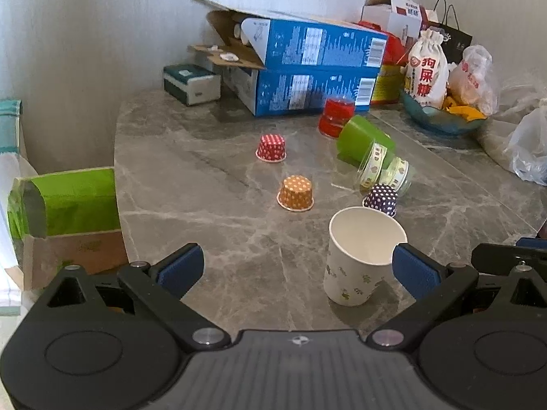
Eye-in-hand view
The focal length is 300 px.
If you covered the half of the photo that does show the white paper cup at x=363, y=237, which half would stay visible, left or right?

Left.

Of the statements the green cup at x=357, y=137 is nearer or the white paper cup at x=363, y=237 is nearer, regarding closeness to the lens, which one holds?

The white paper cup is nearer.

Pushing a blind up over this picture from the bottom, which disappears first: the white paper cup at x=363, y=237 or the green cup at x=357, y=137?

The white paper cup.

